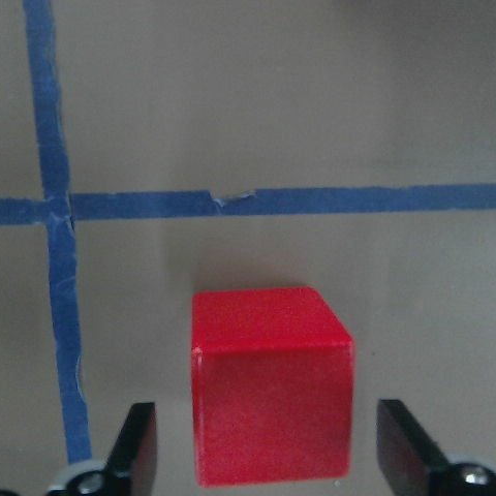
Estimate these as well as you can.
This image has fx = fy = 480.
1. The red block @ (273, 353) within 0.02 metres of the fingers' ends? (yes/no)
No.
